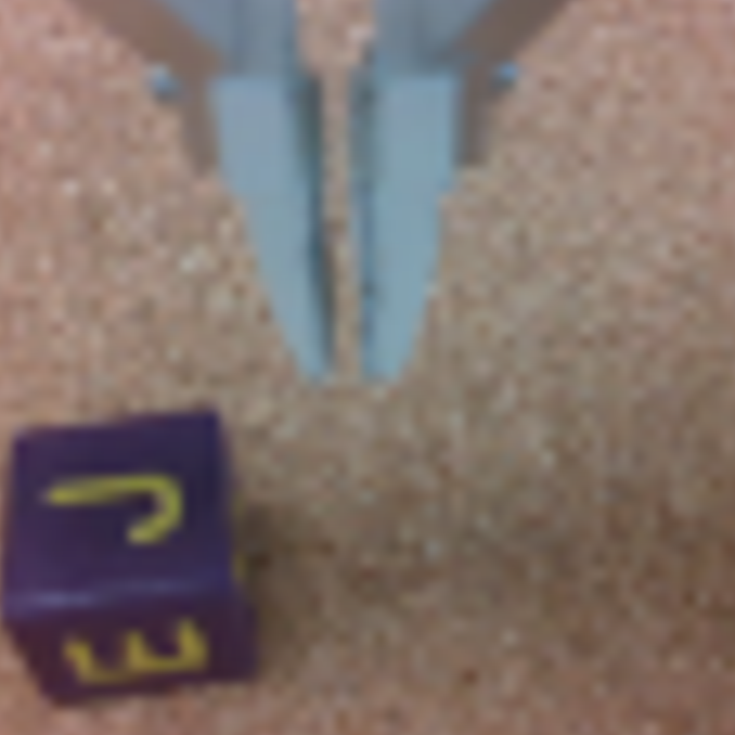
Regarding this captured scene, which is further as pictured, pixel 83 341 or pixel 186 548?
pixel 83 341

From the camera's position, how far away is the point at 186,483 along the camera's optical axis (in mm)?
219

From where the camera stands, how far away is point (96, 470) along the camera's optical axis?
8.69 inches

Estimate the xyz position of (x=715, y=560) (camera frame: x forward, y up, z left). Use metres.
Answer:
(0.241, -0.034, -0.061)

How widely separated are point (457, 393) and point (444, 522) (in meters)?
0.029

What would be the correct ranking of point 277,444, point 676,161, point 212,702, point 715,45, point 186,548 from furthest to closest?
point 715,45 → point 676,161 → point 277,444 → point 212,702 → point 186,548

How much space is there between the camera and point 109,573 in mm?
211

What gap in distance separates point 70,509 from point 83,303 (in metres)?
0.078

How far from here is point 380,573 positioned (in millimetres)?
244

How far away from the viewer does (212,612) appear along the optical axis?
215mm

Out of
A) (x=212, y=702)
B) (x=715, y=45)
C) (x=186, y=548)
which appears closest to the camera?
(x=186, y=548)

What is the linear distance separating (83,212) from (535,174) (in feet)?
0.329

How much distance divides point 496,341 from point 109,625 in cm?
9.9

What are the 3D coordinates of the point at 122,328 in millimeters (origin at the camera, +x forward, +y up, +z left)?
(281, 8, 51)

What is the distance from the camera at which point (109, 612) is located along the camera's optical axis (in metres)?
0.211

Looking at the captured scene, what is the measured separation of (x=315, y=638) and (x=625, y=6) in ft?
0.584

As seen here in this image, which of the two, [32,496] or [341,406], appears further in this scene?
[341,406]

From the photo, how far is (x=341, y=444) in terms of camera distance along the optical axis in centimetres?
26.1

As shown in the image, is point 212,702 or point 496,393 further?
point 496,393

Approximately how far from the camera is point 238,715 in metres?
0.231

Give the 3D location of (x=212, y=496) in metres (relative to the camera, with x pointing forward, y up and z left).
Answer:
(0.217, -0.021, 0.025)

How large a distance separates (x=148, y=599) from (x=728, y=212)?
15.1cm

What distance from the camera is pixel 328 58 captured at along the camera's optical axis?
32.5 centimetres
